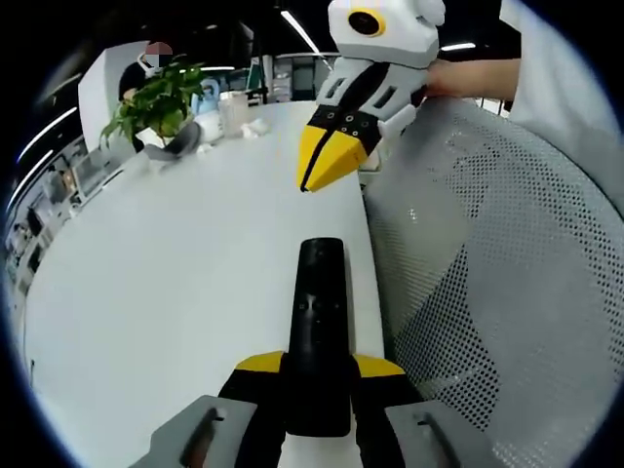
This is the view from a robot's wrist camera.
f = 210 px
the spot at (306,141) z-depth: 12.7 cm
camera range gap the spot at (221,154) over the spot at (305,213): 15.7 cm
the spot at (461,240) z-depth: 13.9 cm
front-most of the spot at (399,300), the spot at (313,265): the spot at (313,265)
